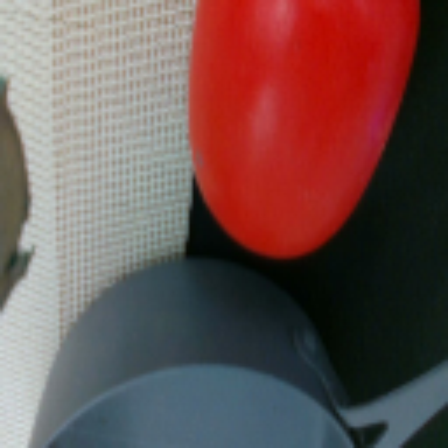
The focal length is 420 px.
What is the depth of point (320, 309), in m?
0.153
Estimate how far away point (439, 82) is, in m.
0.120
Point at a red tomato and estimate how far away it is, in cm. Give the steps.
Pixel: (295, 106)
Endpoints: (190, 129), (390, 129)
Span in the image = 390 - 190 = 200 px
True span ≈ 4.2 cm
Depth = focal length × true span / span in the image = 420 × 4.2 / 200 = 8.8 cm
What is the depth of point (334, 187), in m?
0.091
